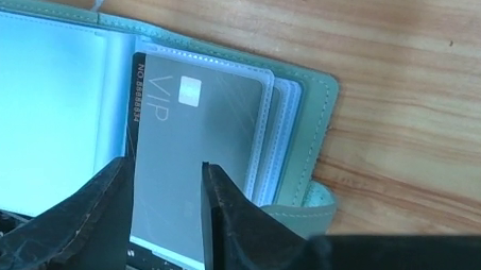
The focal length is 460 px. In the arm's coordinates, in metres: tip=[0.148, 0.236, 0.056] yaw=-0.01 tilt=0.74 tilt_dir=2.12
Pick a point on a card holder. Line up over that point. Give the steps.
Card holder: pixel (80, 80)
Where the gripper would land: (208, 138)
Gap right in the image ≈ -0.058 m
Gap up in the image ≈ 0.020 m
Image right, in the arm's axes = (cos(yaw), sin(yaw)) = (cos(-0.01), sin(-0.01)) = (1.000, -0.010)
Image up, in the arm's axes = (-sin(yaw), cos(yaw)) = (0.010, 1.000)
Move = gap right × image right + gap up × image up = -0.058 × (1.000, -0.010) + 0.020 × (0.010, 1.000) = (-0.058, 0.021) m
Target = tip + move = (0.148, 0.236) + (-0.058, 0.021) = (0.090, 0.257) m
Distance to move = √((-0.058)² + 0.021²) = 0.062 m
Lined up before the move (within 0.02 m)? 0.062 ≥ 0.02, so no
